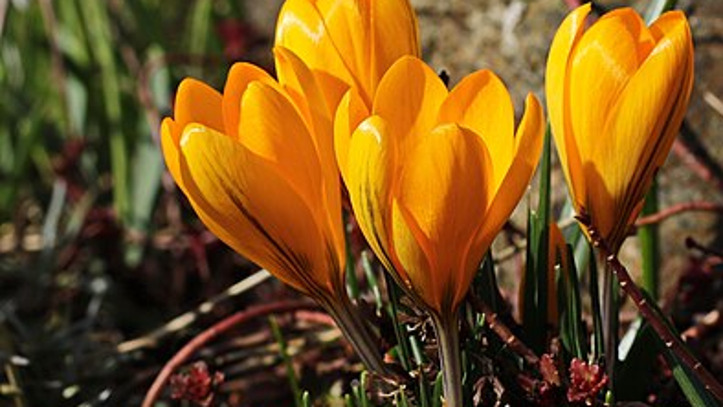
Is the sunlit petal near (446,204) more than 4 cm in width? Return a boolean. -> false
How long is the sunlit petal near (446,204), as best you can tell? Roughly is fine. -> I'd say 3 cm.
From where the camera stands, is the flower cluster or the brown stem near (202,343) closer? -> The flower cluster is closer to the camera.
